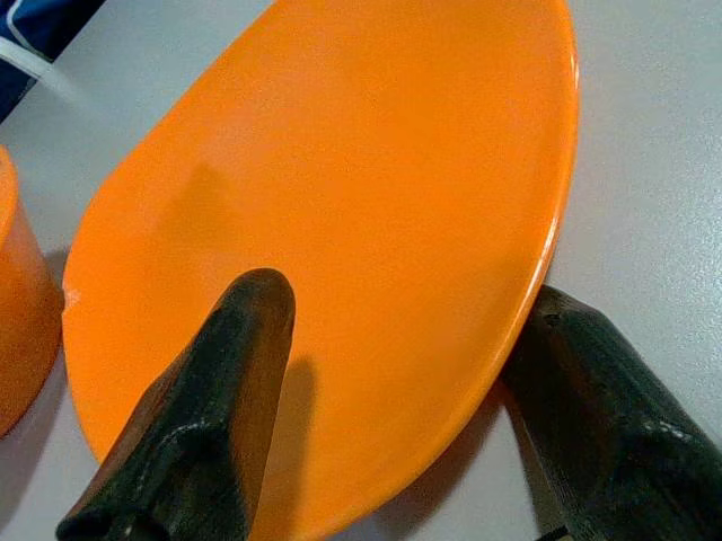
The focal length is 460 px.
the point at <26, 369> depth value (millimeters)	203
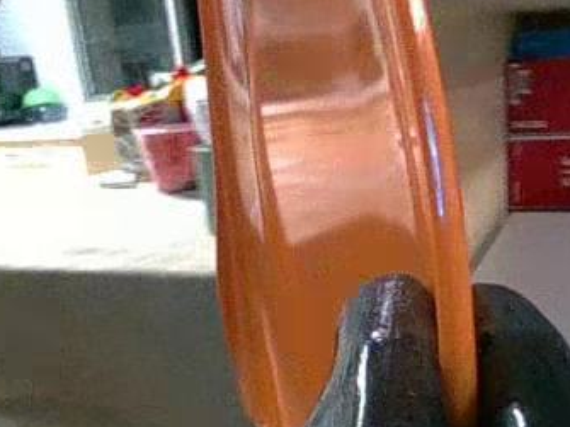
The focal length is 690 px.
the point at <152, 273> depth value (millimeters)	536
